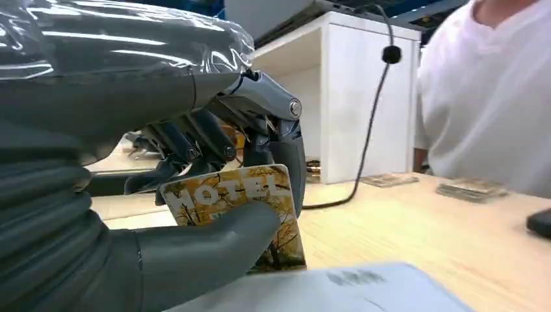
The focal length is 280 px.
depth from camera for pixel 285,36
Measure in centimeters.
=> Approximately 47.1 centimeters.
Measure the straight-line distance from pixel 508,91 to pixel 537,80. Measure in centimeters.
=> Approximately 3.4 centimeters.
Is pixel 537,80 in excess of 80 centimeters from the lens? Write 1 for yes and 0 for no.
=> 0
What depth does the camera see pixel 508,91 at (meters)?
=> Approximately 0.412 meters.
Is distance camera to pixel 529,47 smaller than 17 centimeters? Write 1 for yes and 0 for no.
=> 0
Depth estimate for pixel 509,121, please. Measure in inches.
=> Approximately 16.4 inches.
